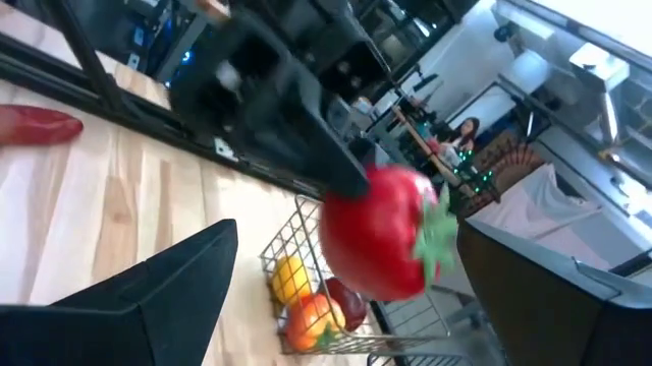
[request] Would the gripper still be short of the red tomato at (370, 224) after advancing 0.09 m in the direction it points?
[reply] no
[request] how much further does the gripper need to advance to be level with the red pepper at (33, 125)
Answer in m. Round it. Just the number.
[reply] 0.27
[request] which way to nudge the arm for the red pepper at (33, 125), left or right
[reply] left
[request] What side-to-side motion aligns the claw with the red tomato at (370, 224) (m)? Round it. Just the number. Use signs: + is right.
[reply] +0.01
